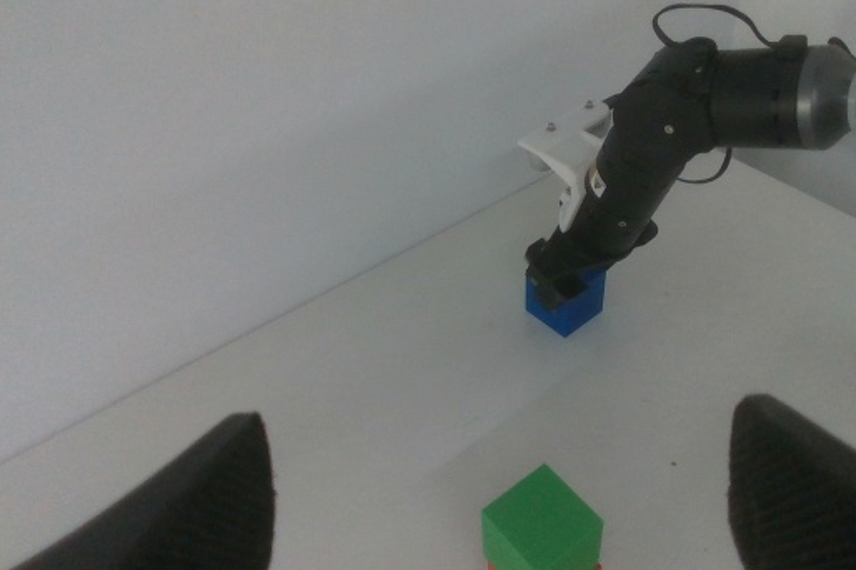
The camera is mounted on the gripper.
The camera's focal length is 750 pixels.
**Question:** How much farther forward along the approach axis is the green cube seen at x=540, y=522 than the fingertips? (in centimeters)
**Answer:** About 24.6 centimeters.

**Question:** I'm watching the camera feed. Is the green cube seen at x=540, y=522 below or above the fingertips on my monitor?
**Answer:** In the image, the green cube seen at x=540, y=522 is below the fingertips.

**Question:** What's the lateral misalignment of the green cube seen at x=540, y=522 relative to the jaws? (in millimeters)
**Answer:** About 28 millimeters right, I think.

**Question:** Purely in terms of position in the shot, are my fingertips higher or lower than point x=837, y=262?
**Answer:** In the shot, the fingertips appear lower than point x=837, y=262.

